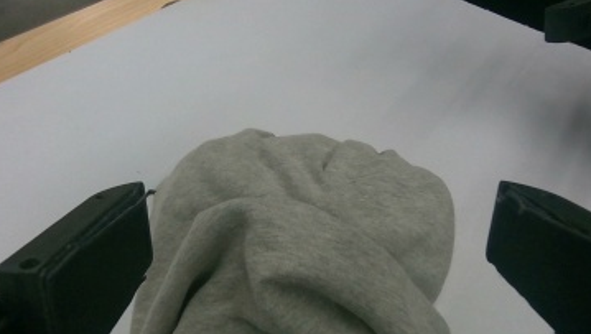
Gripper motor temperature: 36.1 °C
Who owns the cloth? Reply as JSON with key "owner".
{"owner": "can't tell from the photo"}
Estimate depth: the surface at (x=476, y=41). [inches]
15.9 inches.
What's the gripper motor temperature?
36.1 °C
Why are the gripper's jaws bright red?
The gripper's jaws aren't red; they are black.
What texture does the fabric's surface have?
Soft, heathered and wrinkled
